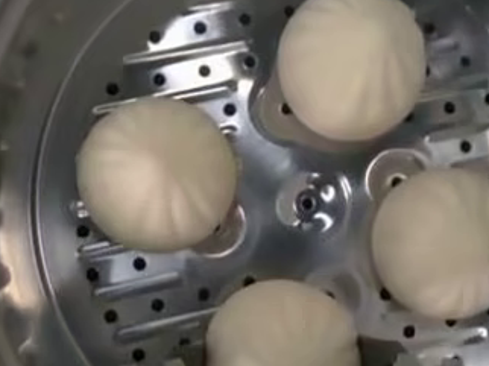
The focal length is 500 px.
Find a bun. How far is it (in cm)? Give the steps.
Pixel: (283, 340)
Opposite edges: (207, 339), (356, 336)
Apparent span = √((356 − 207)² + (339 − 336)²) = 149 px
Actual span ≈ 7.0 cm
Depth = focal length × actual span / apparent span = 500 × 7.0 / 149 = 23.5 cm
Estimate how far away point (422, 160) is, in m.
0.262
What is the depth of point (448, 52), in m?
0.261
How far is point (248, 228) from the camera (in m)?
0.263
